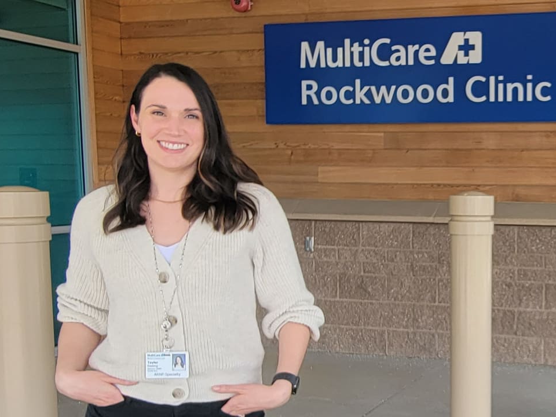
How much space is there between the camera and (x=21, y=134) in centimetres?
495

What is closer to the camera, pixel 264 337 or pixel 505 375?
pixel 505 375

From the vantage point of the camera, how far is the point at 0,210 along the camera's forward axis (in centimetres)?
205

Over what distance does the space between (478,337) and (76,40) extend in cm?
365

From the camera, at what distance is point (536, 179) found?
182 inches

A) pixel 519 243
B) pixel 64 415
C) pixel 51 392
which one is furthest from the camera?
pixel 519 243

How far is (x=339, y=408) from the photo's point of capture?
3916 millimetres

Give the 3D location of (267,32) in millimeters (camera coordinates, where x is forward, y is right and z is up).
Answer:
(5129, -67, 1163)

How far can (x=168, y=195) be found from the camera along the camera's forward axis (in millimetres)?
1637

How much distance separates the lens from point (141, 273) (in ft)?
5.13

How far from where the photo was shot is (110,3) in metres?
5.50

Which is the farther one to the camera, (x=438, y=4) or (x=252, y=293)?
(x=438, y=4)

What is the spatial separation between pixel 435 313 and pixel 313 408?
125 centimetres

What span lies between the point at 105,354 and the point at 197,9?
4135 millimetres

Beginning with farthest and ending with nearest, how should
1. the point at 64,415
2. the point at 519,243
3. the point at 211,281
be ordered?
the point at 519,243, the point at 64,415, the point at 211,281

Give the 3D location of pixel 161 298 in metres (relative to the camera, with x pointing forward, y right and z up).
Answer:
(1.55, -0.23, -0.18)

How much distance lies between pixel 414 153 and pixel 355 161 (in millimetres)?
390

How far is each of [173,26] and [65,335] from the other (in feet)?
13.6

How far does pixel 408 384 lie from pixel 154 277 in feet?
9.96

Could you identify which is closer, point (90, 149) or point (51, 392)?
point (51, 392)

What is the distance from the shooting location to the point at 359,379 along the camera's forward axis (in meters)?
4.46

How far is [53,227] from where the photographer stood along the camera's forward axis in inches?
205

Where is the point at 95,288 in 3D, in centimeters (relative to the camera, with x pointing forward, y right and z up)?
(166, -39, -17)
